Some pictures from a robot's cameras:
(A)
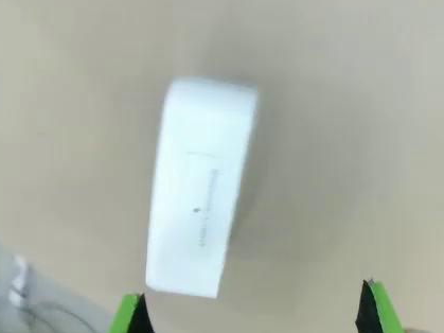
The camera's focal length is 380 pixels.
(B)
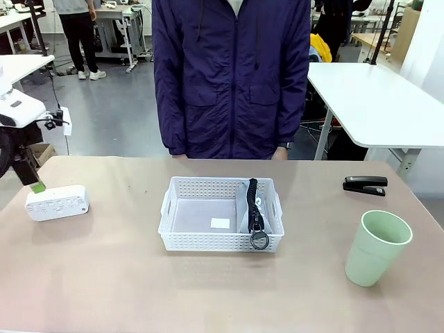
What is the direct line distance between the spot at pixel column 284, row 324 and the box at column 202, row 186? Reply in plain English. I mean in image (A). About 18.0 cm.
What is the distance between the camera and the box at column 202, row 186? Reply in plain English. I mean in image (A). About 21.4 cm from the camera.
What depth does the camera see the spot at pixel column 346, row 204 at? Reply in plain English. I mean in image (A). I'd estimate 28.2 cm.
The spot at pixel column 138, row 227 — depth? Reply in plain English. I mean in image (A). It's roughly 31.1 cm from the lens.
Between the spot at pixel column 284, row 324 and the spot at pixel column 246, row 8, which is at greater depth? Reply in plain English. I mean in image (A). The spot at pixel column 284, row 324, by depth.
